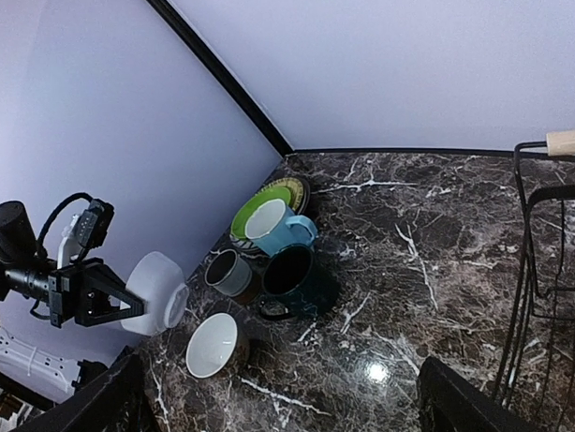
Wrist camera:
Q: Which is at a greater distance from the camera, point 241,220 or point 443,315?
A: point 241,220
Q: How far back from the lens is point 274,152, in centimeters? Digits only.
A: 94.4
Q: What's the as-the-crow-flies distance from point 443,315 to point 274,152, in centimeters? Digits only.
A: 70.9
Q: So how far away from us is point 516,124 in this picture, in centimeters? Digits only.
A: 40.4
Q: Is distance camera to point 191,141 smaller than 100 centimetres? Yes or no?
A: Yes.
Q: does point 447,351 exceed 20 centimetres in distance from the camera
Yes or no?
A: Yes.
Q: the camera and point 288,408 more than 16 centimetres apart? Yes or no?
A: Yes.
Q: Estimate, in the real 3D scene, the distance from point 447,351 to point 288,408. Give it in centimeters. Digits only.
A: 22.0
